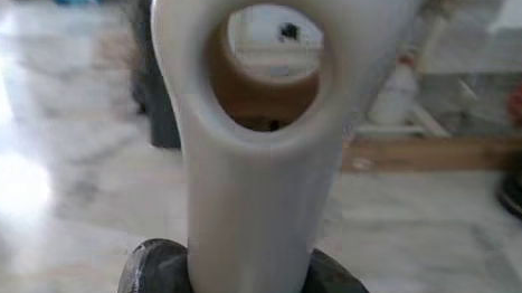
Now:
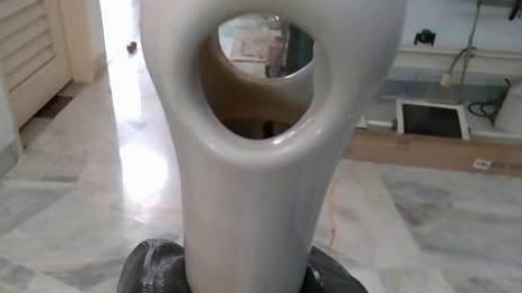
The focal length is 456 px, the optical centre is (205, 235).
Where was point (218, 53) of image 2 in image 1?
on the gripper
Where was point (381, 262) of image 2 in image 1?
out of view
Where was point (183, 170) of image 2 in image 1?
moved
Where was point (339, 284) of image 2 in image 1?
on the gripper
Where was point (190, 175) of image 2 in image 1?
moved
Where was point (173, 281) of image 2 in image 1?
on the gripper
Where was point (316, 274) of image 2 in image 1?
on the gripper
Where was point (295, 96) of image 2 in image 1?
on the gripper
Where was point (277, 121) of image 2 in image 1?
on the gripper
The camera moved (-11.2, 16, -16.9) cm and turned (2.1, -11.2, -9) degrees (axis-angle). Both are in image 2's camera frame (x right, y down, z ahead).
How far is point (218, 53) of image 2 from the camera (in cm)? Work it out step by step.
In image 1: it moves with the camera, so can't triangulate
Depth ≈ 6.1 cm
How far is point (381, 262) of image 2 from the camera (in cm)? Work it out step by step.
In image 1: out of view, so can't triangulate
Depth ≈ 115.5 cm
